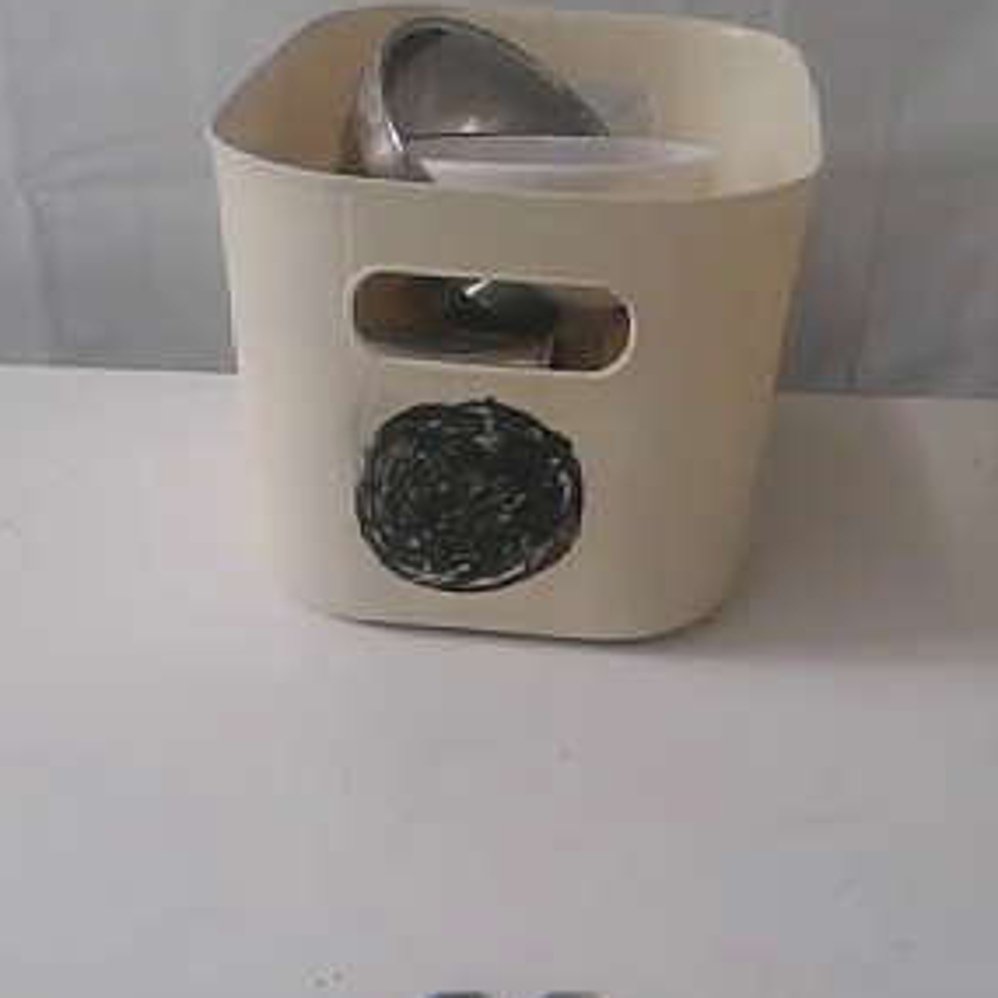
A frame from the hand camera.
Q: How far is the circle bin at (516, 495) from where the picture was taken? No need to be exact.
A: Estimated at 50 centimetres.
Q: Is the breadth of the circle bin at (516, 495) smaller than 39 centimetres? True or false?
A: true
